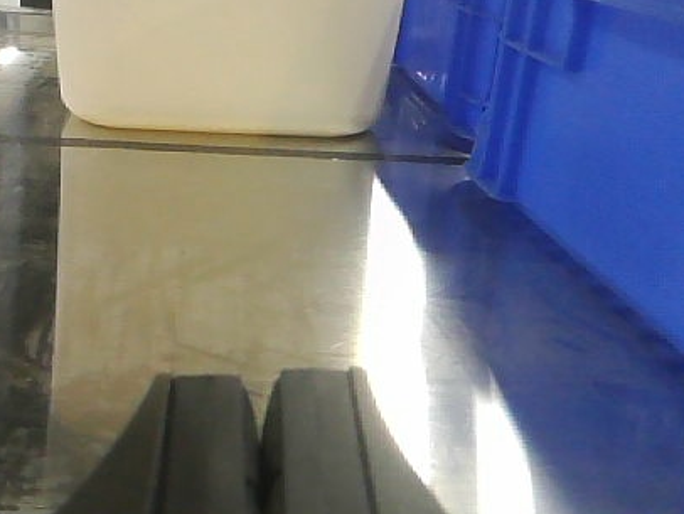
(1) Checking: how far is the surface at (246,128) from my camera right now?
Solution: 55.0 cm.
(2) Checking: how far is the surface at (164,142) from my camera right now?
Solution: 52.2 cm.
(3) Checking: how far is the surface at (191,508) from my camera right now?
Solution: 8.3 cm.
(4) Checking: how far is the surface at (667,396) from my camera right now?
Solution: 31.0 cm.
(5) Checking: how far is the surface at (438,492) from my camera right now?
Solution: 24.6 cm.
(6) Checking: how far is the surface at (651,135) from my camera right now?
Solution: 33.8 cm.
(7) the depth at the surface at (241,128)?
Solution: 54.9 cm.
